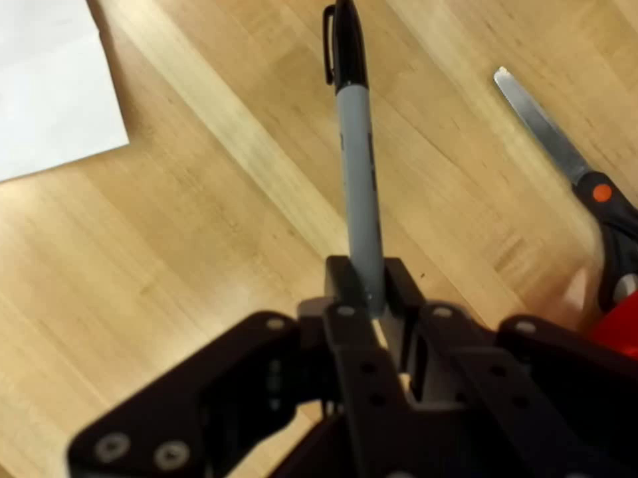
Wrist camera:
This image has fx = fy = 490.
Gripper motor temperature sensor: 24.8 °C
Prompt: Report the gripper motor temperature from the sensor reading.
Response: The gripper motor temperature is 24.8 °C.

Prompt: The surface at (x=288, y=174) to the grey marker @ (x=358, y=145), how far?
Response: That's roughly 6.2 inches.

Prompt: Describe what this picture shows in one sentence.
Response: A black robotic gripper holds a grey marker with a black cap above a wooden surface, with scissors, a red object and a piece of white paper nearby.

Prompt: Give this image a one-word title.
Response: Grasp

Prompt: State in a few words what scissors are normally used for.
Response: Cutting paper and similar materials

